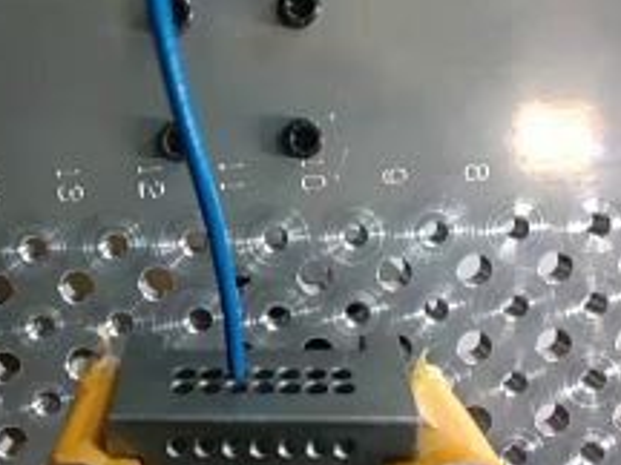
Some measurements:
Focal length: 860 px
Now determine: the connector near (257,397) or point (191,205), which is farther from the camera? point (191,205)
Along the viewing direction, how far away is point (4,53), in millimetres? approximately 204mm
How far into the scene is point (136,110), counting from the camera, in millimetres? approximately 208mm
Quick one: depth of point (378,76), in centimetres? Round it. approximately 21cm
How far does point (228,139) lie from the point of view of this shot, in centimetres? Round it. approximately 21cm
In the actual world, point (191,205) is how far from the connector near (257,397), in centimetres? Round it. approximately 11cm
